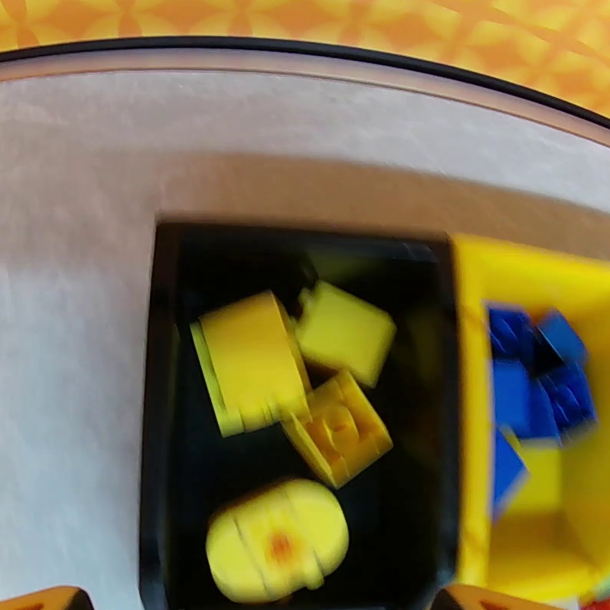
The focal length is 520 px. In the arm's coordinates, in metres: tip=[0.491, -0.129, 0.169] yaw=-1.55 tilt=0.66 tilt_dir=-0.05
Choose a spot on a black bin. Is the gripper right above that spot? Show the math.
Black bin: pixel (399, 507)
Going straight down, the gripper lands at: (204, 506)
Gap right in the image ≈ 0.087 m
Gap up in the image ≈ 0.000 m
Image right, in the arm's axes = (cos(yaw), sin(yaw)) = (cos(-1.55), sin(-1.55)) = (0.021, -1.000)
Image up, in the arm's axes = (-sin(yaw), cos(yaw)) = (1.000, 0.021)
Move = gap right × image right + gap up × image up = 0.087 × (0.021, -1.000) + 0.000 × (1.000, 0.021) = (0.002, -0.087) m
Goal = tip + move = (0.491, -0.129) + (0.002, -0.087) = (0.493, -0.216) m
Length of the move = √(0.002² + (-0.087)²) = 0.087 m
Lined up (within 0.02 m)? 0.087 ≥ 0.02, so no
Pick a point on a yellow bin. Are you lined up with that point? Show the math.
Yellow bin: pixel (579, 520)
Going straight down, the gripper lands at: (204, 506)
Gap right in the image ≈ 0.210 m
Gap up in the image ≈ -0.024 m
Image right, in the arm's axes = (cos(yaw), sin(yaw)) = (cos(-1.55), sin(-1.55)) = (0.021, -1.000)
Image up, in the arm's axes = (-sin(yaw), cos(yaw)) = (1.000, 0.021)
Move = gap right × image right + gap up × image up = 0.210 × (0.021, -1.000) + (-0.024) × (1.000, 0.021) = (-0.020, -0.211) m
Goal = tip + move = (0.491, -0.129) + (-0.020, -0.211) = (0.471, -0.340) m
Length of the move = √((-0.020)² + (-0.211)²) = 0.212 m
Lined up (within 0.02 m)? 0.212 ≥ 0.02, so no
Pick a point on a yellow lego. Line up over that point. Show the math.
Yellow lego: pixel (341, 333)
Going straight down, the gripper lands at: (204, 506)
Gap right in the image ≈ 0.061 m
Gap up in the image ≈ 0.080 m
Image right, in the arm's axes = (cos(yaw), sin(yaw)) = (cos(-1.55), sin(-1.55)) = (0.021, -1.000)
Image up, in the arm's axes = (-sin(yaw), cos(yaw)) = (1.000, 0.021)
Move = gap right × image right + gap up × image up = 0.061 × (0.021, -1.000) + 0.080 × (1.000, 0.021) = (0.081, -0.059) m
Goal = tip + move = (0.491, -0.129) + (0.081, -0.059) = (0.572, -0.188) m
Length of the move = √(0.081² + (-0.059)²) = 0.100 m
Lined up to begin with (within 0.02 m)? 0.100 ≥ 0.02, so no
